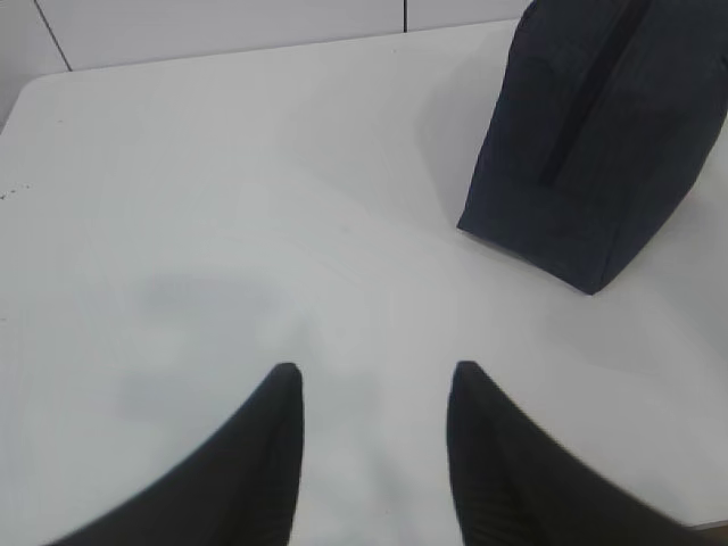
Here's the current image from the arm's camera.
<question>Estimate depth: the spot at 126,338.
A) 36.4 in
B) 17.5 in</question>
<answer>B</answer>
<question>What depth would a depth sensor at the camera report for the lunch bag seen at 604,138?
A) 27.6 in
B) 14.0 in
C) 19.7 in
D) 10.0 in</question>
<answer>B</answer>
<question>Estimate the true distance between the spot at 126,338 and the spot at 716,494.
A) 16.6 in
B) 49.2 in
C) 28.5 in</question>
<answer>A</answer>
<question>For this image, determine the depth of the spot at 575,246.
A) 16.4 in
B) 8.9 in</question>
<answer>A</answer>
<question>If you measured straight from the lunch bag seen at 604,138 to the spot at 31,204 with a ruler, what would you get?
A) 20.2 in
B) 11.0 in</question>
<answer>A</answer>
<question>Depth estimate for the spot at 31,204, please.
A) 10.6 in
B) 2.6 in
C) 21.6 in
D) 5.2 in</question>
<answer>C</answer>
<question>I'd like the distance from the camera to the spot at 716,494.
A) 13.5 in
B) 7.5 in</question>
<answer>A</answer>
